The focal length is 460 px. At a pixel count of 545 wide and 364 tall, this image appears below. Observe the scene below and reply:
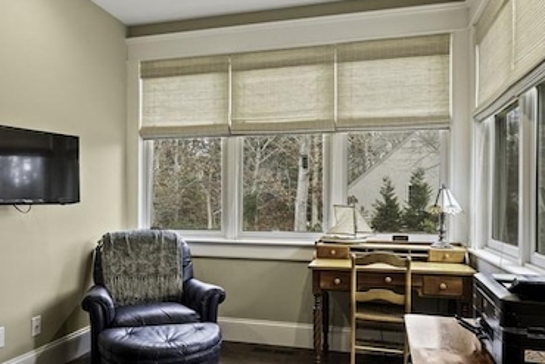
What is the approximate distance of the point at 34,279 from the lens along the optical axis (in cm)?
300

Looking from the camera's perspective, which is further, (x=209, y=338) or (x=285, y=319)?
(x=285, y=319)

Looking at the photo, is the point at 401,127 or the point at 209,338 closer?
the point at 209,338

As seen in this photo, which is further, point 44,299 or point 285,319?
point 285,319

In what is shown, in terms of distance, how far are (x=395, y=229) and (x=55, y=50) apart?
2890mm

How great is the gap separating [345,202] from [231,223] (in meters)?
0.99

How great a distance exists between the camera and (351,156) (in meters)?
3.80

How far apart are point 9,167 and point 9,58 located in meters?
0.71

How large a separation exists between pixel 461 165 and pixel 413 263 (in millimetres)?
873

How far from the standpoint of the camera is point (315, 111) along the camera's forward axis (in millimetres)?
3770

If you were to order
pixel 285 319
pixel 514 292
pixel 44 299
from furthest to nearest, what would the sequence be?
pixel 285 319
pixel 44 299
pixel 514 292

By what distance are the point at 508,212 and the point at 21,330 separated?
3204 mm

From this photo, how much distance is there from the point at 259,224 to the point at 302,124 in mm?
927

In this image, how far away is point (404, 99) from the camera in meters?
3.63

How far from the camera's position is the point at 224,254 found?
388 centimetres

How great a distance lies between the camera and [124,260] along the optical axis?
3305mm

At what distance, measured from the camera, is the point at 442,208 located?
3353 millimetres

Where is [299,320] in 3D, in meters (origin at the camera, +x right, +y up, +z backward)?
(0.22, -1.14, -3.71)

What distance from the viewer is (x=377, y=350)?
3.01 m

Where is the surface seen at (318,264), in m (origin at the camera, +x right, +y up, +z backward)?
(0.32, -0.58, -3.21)

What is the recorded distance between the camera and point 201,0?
369 cm

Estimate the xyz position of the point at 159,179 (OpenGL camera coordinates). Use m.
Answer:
(-1.04, 0.02, -4.19)

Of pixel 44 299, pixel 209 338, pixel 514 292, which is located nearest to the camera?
pixel 514 292
